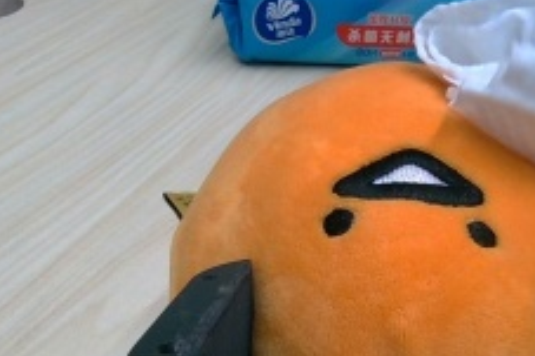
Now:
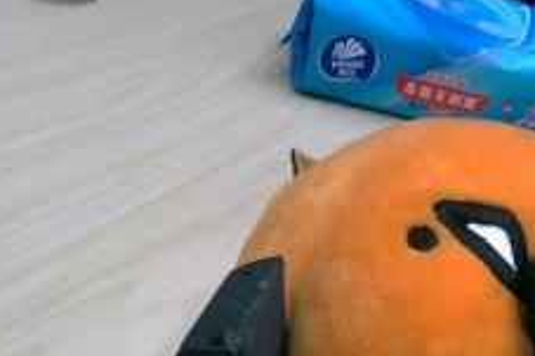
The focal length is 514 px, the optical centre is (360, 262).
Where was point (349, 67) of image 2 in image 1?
[287, 26]
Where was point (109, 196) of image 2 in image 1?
[66, 219]
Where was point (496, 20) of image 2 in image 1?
out of view
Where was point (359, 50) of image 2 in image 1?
[292, 7]
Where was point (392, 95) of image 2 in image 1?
[338, 46]
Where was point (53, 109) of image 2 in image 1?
out of view
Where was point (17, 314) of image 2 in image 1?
out of view
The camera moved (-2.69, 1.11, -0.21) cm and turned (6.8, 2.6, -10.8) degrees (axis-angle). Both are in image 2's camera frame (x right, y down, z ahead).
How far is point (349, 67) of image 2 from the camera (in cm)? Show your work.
In image 1: (287, 26)
Lens distortion: small
With the camera's turn undone = (287, 26) rotated by (-6.8, -2.6, 10.8) degrees = (305, 84)
Shift in x = 305 - 349 = -44 px
Pixels from centre = 305 - 360 = -55 px
Depth = (focal length * move right - pixels from centre * move ahead) / shift = (514 * (-2.69) - (-55) * (-0.21)) / (-44) = (-1382.66 - 11.55) / (-44) = -1394.21 / (-44) = 31.7 cm
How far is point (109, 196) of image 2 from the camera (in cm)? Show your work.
In image 1: (66, 219)
Lens distortion: small
With the camera's turn undone = (66, 219) rotated by (-6.8, -2.6, 10.8) degrees = (45, 222)
Shift in x = 45 - 109 = -64 px
Pixels from centre = 45 - 360 = -315 px
Depth = (focal length * move right - pixels from centre * move ahead) / shift = (514 * (-2.69) - (-315) * (-0.21)) / (-64) = (-1382.66 - 66.15) / (-64) = -1448.81 / (-64) = 22.6 cm
